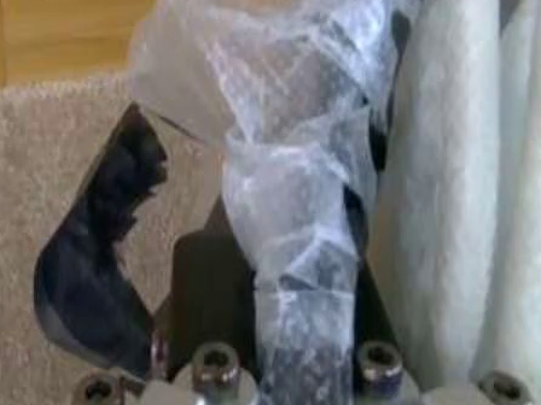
Query: What is the distance between the camera and the white slippers at (444,152)? Tell me briefly.
Result: Approximately 4.7 inches.
Query: distance camera the point at (10,323)
Tell me briefly.
Result: Roughly 15.4 inches from the viewpoint.
Query: Who's farther from the camera here, the point at (201,28) or the point at (0,88)? Tell me briefly.
Result: the point at (0,88)
Query: Looking at this photo, what's the depth of the point at (236,104)? Tell me briefly.
Result: It's roughly 4.5 inches from the lens.
Query: Depth to the point at (337,348), please. Tell me briefly.
Result: Close to 3.9 inches.
Query: Report the depth value at the point at (214,277). Tell me briefly.
Result: Somewhere near 4.3 inches.
Query: What depth does the camera see the point at (331,317) at? Tell me briefly.
Result: The depth is 4.0 inches.
Query: Estimate the real-world distance between the point at (331,317) and the white slippers at (444,152). Tell me briefly.
Result: My estimate is 1.4 inches.
